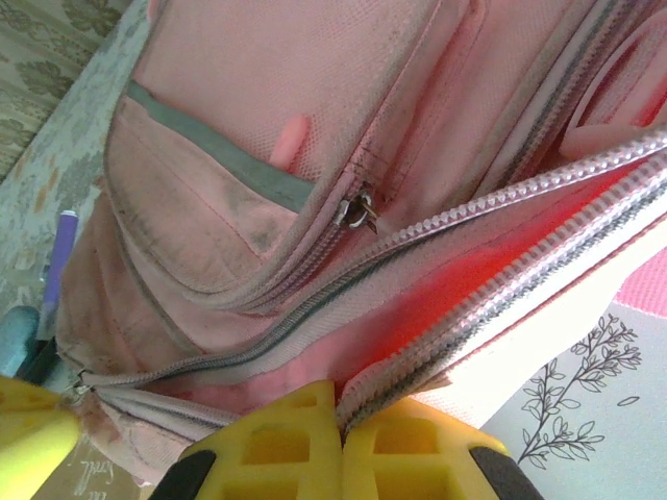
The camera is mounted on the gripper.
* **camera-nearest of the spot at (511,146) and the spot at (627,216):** the spot at (627,216)
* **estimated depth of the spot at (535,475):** 12.6 cm
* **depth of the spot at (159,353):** 16.2 cm
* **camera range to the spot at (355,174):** 11.7 cm
